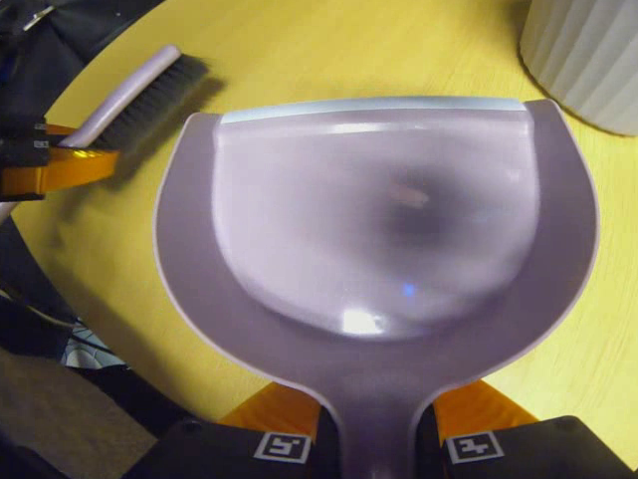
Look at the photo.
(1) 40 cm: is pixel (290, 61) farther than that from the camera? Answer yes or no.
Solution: No.
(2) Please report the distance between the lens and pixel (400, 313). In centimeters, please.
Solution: 14.8 cm.
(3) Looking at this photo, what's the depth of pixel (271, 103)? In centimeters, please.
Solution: 19.5 cm.
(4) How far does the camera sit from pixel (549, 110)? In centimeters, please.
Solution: 12.3 cm.
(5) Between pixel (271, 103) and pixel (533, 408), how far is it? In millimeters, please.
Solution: 264 mm.
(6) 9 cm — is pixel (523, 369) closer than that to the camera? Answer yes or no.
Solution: No.
